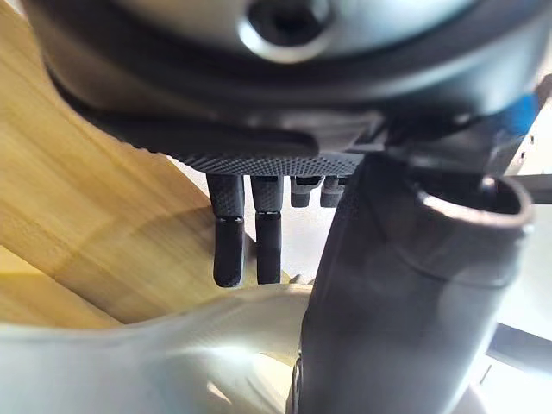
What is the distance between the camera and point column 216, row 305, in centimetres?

It's about 12.8 cm away.

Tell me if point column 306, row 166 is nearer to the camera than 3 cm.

no

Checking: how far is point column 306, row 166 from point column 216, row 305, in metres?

The distance is about 0.089 m.

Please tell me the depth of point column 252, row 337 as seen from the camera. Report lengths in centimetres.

It's about 12.8 cm away.

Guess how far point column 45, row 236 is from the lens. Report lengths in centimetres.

I'd estimate 10.7 cm.

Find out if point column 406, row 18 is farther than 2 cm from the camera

yes

